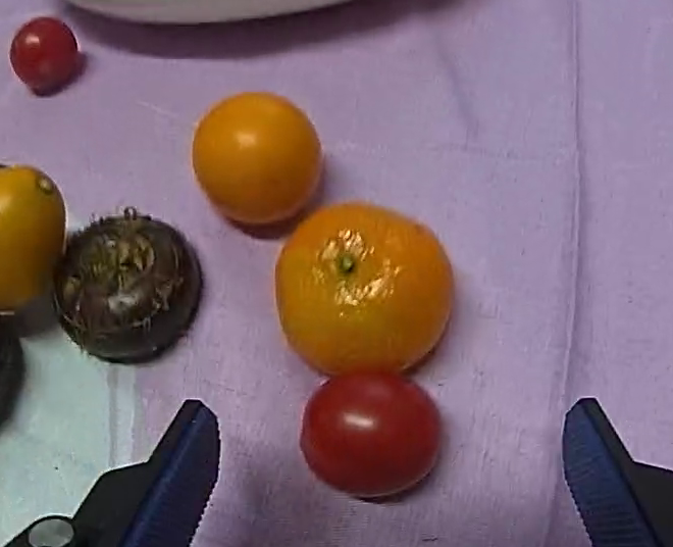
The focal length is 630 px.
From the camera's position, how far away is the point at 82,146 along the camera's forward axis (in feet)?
0.701

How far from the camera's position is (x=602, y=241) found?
17.0 centimetres

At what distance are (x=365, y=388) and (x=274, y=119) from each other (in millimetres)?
78

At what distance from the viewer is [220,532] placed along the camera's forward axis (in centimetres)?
13.7

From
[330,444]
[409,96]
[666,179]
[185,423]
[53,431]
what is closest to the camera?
[185,423]

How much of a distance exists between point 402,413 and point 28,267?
0.101 meters

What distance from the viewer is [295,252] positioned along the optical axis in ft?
0.486

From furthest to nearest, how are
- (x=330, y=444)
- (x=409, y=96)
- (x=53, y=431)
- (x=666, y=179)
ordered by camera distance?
1. (x=409, y=96)
2. (x=666, y=179)
3. (x=53, y=431)
4. (x=330, y=444)

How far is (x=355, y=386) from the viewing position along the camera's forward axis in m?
0.131

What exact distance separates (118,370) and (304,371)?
0.169 feet

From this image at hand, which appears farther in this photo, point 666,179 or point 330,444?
point 666,179

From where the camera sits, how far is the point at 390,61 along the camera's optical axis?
0.224m

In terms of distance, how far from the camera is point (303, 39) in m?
0.237

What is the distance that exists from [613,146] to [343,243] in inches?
4.16

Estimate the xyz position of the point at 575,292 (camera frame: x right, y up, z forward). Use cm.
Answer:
(6.4, -0.5, 16.1)

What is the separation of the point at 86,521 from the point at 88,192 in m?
0.143

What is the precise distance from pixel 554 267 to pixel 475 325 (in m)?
0.029

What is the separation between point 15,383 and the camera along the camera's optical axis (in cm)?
16.3

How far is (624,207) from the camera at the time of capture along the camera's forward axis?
17.5 cm

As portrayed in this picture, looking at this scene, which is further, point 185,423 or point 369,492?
point 369,492

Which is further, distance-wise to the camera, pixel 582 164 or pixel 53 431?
pixel 582 164

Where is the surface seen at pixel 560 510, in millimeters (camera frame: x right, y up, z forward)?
(50, -55, 130)

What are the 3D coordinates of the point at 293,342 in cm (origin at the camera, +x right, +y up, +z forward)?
(-1.1, -1.7, 15.1)
